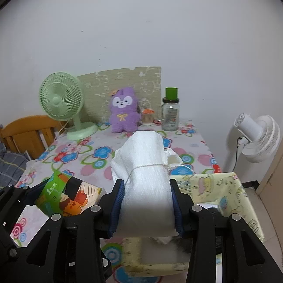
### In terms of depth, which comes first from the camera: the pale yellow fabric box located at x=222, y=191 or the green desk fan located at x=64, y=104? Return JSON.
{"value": "pale yellow fabric box"}

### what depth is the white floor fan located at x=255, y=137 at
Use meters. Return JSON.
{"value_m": 0.512}

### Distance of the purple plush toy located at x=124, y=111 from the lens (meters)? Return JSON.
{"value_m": 0.579}

